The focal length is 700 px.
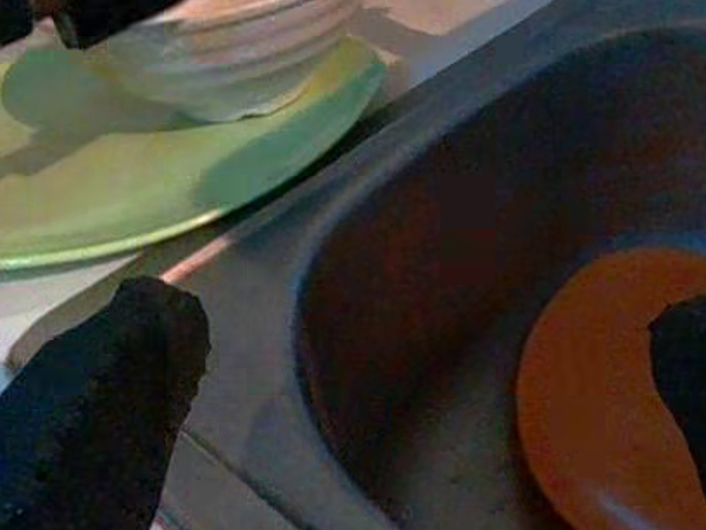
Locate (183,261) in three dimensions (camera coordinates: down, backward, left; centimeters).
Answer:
(-0.1, -24.9, 6.1)

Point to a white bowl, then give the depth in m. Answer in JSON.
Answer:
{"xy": [256, 7], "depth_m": 0.256}

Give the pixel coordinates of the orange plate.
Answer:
(646, 429)

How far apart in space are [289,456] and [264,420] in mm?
15

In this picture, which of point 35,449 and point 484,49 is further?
point 484,49

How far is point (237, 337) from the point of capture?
0.724ft

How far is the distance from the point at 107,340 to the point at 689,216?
40.1 centimetres

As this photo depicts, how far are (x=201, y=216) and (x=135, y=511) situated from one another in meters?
0.18

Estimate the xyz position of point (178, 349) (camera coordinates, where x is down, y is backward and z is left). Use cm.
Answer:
(1.1, -9.3, 2.3)

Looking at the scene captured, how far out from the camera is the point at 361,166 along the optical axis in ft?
0.94

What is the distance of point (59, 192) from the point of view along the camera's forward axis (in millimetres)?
293

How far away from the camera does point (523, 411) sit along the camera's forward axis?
1.201 feet

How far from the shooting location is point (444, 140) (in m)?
0.30

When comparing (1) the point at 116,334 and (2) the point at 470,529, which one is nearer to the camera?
(1) the point at 116,334

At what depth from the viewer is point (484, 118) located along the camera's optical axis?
1.051 ft

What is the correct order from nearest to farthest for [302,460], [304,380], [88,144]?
[302,460], [304,380], [88,144]

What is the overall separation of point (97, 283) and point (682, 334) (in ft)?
0.67

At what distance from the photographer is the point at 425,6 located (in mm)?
419

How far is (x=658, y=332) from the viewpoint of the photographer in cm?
10.0
